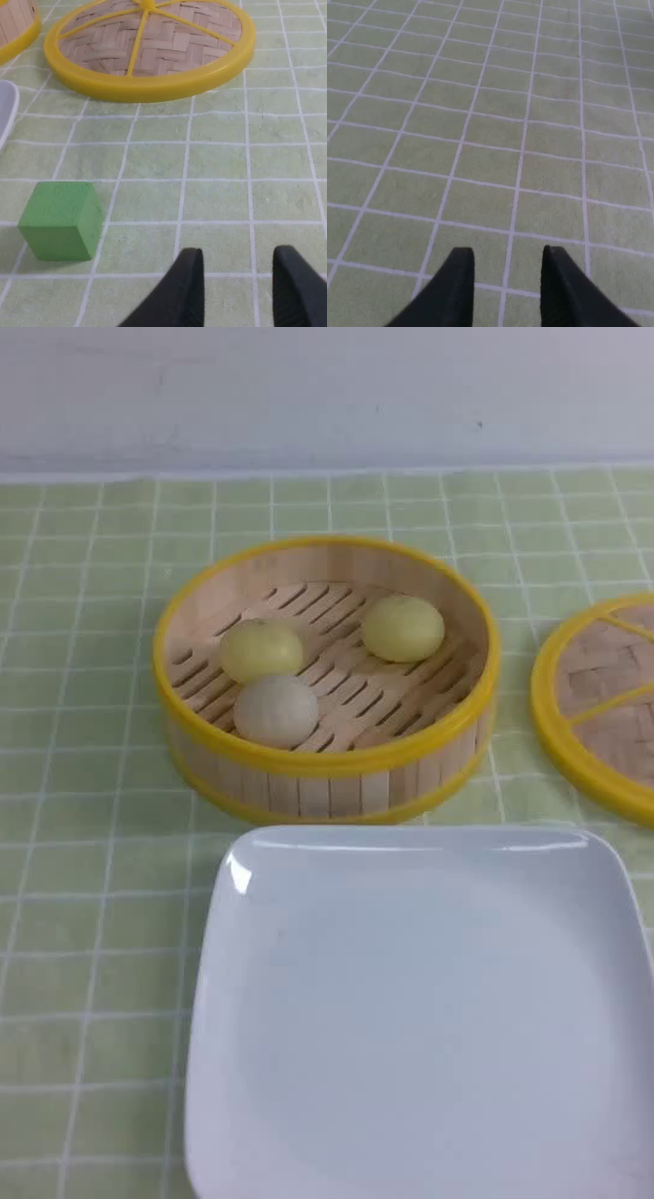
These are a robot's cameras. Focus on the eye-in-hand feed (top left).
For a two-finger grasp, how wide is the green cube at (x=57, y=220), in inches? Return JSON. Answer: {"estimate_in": 2.0}
